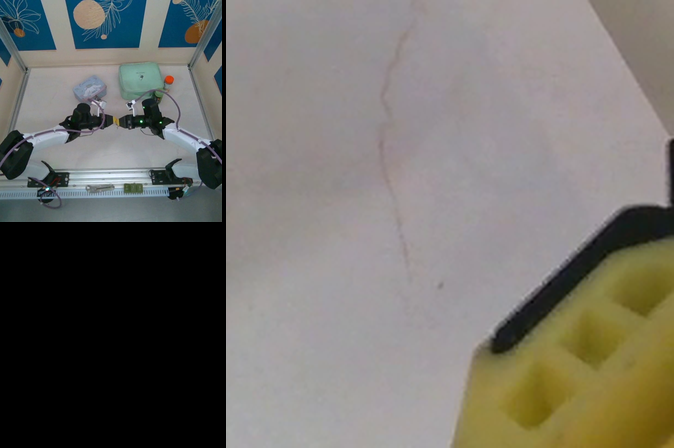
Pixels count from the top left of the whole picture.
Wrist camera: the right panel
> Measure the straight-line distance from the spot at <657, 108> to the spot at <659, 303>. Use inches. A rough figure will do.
22 inches
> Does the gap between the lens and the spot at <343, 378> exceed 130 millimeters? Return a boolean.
true
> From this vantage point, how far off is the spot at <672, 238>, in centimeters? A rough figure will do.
14 centimeters
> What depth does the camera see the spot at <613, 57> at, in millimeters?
597 millimeters
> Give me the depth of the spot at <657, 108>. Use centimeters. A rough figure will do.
66 centimeters
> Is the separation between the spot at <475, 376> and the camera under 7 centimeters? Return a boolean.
false
